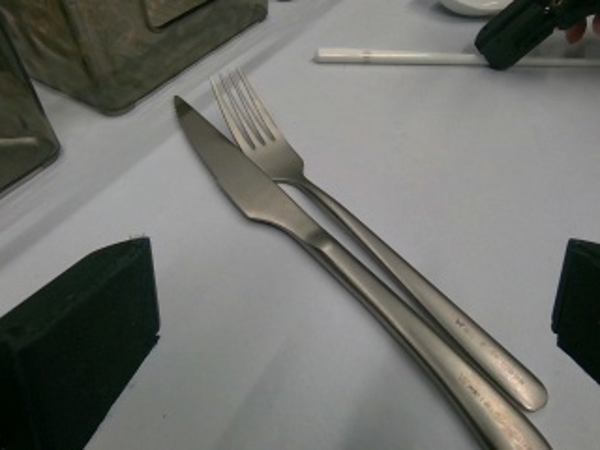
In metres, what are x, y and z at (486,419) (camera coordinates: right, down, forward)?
(0.060, 0.062, 0.127)

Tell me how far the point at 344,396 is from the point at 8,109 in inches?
6.71

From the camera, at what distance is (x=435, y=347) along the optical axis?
5.60 inches

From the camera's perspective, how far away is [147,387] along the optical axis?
13.4cm

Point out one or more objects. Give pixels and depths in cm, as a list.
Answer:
- fork (366, 240): 17.3 cm
- knife (297, 225): 17.4 cm

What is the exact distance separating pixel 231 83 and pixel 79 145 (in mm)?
89

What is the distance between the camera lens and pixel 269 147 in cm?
20.7

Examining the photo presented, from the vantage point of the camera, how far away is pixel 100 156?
19.9cm

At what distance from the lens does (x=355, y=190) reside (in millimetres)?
194

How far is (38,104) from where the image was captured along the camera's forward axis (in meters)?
0.179

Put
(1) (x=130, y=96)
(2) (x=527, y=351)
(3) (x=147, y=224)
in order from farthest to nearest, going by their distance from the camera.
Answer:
(1) (x=130, y=96) → (3) (x=147, y=224) → (2) (x=527, y=351)

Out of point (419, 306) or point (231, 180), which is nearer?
point (419, 306)

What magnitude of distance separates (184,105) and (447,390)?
7.32 inches

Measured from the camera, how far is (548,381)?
14.1 centimetres

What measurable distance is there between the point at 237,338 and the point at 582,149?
0.709ft

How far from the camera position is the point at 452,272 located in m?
0.168

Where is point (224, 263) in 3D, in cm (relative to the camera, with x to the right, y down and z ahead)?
(-3.0, 1.5, 16.5)

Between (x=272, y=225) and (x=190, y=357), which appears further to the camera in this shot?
(x=272, y=225)
